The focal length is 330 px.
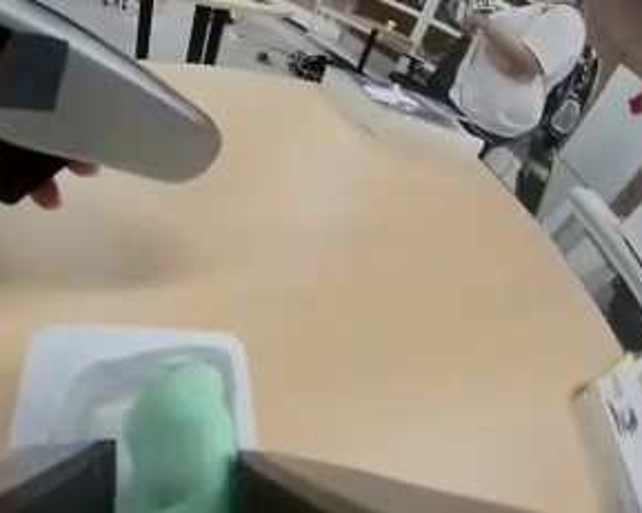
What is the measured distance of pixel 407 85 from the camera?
3.07 meters

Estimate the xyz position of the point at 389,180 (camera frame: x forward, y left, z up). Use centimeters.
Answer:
(43.8, -8.7, 9.2)

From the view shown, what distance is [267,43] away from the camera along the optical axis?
392.9 centimetres

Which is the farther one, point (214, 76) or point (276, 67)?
point (276, 67)

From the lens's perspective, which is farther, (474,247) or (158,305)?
(474,247)

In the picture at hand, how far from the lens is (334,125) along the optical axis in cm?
49.2

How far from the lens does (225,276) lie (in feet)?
0.74

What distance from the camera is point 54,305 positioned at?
15.1 cm

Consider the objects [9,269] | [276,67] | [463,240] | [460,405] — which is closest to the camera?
[9,269]

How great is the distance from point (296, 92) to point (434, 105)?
265 millimetres

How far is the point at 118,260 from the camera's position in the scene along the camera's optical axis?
0.19 m

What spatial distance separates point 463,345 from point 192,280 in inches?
9.20

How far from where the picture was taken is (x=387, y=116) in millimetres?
500

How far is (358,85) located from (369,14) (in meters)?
5.08

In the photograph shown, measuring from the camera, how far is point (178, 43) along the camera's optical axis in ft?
9.82

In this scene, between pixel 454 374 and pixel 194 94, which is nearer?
pixel 454 374

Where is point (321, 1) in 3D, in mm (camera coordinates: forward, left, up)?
(4522, -293, 3703)

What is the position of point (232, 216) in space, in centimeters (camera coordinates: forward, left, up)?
(27.0, 7.1, 3.4)

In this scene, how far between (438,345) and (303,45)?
16.450ft

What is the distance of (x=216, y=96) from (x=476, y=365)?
422 millimetres

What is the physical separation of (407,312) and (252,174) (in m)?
0.19

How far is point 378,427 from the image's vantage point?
20.8 centimetres

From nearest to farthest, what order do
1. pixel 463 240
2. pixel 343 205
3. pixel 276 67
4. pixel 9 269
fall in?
pixel 9 269, pixel 343 205, pixel 463 240, pixel 276 67
